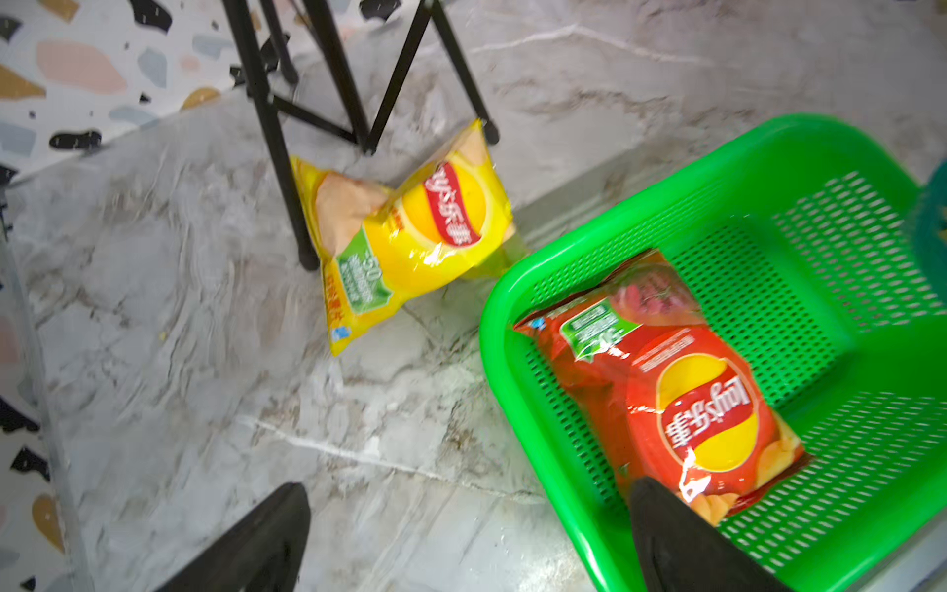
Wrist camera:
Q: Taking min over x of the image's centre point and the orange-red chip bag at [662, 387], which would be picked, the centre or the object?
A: The centre.
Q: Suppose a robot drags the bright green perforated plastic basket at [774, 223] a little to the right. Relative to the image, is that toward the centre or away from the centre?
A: Away from the centre.
